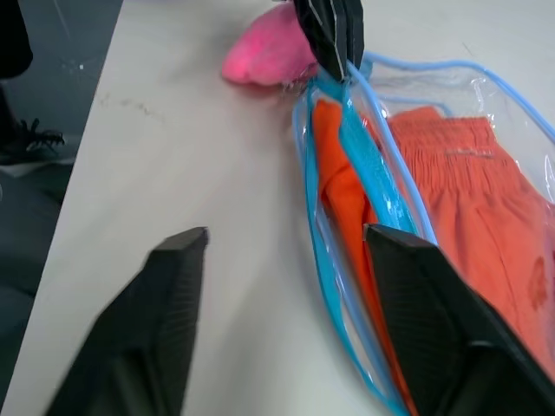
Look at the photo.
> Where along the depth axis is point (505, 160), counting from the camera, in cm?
About 21.9 centimetres.
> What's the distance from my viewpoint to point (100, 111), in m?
The depth is 0.211 metres.
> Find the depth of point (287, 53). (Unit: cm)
21.5 centimetres from the camera.
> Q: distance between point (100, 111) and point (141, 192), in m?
roughly 0.067 metres
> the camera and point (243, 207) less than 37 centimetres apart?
yes
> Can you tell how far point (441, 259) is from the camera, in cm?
I'd say 7.2 centimetres.
